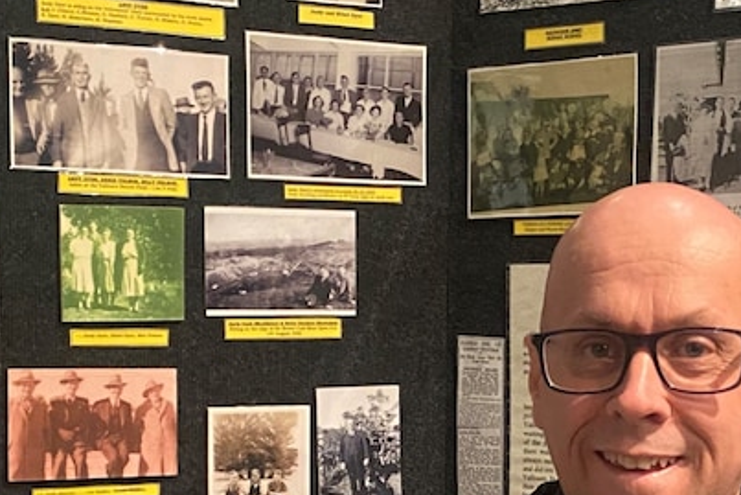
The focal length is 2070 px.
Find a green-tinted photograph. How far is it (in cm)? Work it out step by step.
Location: (120, 264)
Edges: (59, 253), (182, 275)
Apparent size = sqrt((182 - 59)^2 + (275 - 253)^2) = 125 px
Actual size: about 14.8 cm
Distance = focal length * actual size / apparent size = 2070 * 14.8 / 125 = 245.1 cm
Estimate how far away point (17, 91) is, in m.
2.36
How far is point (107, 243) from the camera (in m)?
2.42
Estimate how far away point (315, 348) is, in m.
2.60
